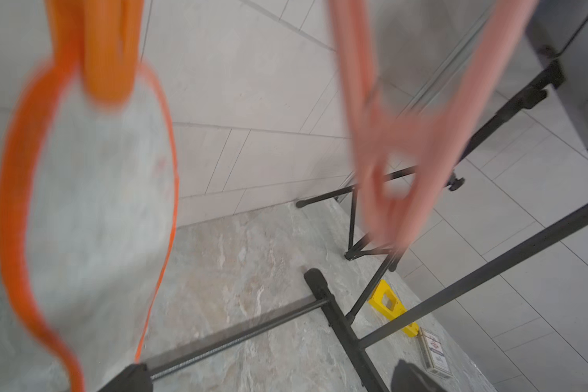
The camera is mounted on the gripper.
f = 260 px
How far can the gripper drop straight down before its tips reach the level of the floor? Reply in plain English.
The fingertips are 268 mm off the floor.
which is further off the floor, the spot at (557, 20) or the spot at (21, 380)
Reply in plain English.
Of the spot at (557, 20) and the spot at (21, 380), the spot at (557, 20) is higher.
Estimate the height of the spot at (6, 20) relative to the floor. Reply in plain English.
Measured up from the floor, the spot at (6, 20) is at 250 mm.
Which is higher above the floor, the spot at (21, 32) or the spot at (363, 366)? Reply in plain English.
The one that's higher is the spot at (21, 32).
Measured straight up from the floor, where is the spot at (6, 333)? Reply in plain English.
The spot at (6, 333) is 0 mm above the floor.
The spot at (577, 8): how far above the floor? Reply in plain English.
The spot at (577, 8) is 475 mm above the floor.
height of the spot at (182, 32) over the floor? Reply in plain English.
Relative to the floor, the height of the spot at (182, 32) is 279 mm.
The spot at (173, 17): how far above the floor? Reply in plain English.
Measured up from the floor, the spot at (173, 17) is at 287 mm.
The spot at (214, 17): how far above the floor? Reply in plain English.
Measured up from the floor, the spot at (214, 17) is at 299 mm.
